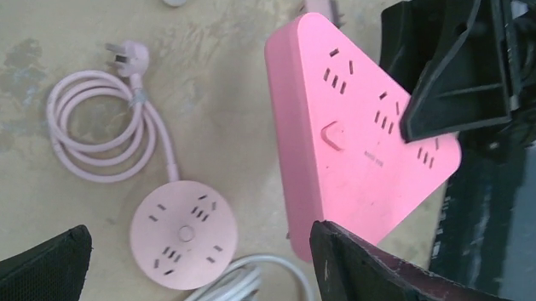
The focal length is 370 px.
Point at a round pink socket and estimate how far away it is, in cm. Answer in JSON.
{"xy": [183, 230], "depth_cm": 34.0}
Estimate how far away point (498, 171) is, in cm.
51.9
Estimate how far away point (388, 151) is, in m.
0.208
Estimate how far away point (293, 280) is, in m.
0.396
